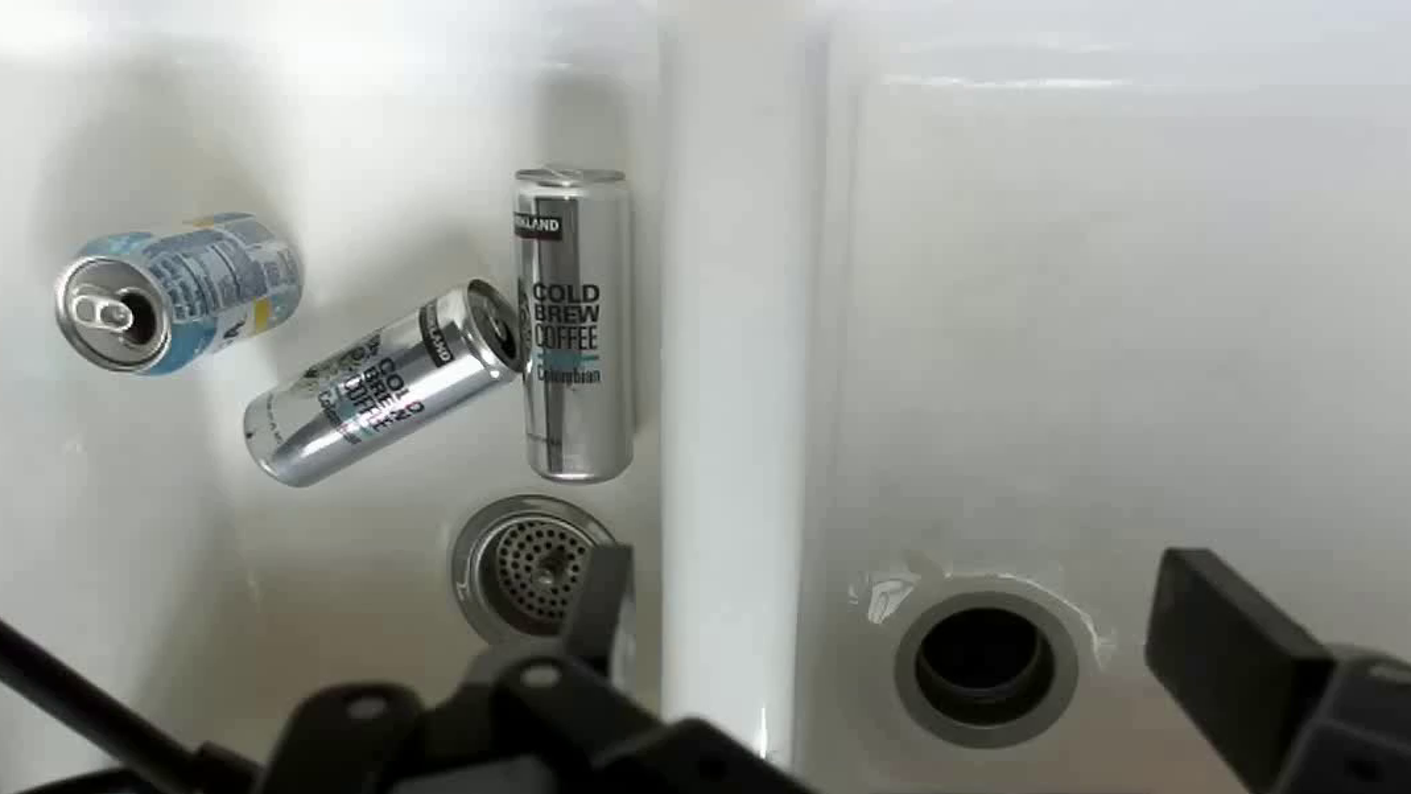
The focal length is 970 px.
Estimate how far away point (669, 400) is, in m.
0.335
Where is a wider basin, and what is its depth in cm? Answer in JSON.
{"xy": [1175, 329], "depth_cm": 54.0}
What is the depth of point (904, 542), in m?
0.607
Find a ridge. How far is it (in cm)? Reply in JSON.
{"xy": [734, 397], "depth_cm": 33.0}
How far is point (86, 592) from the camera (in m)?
0.497
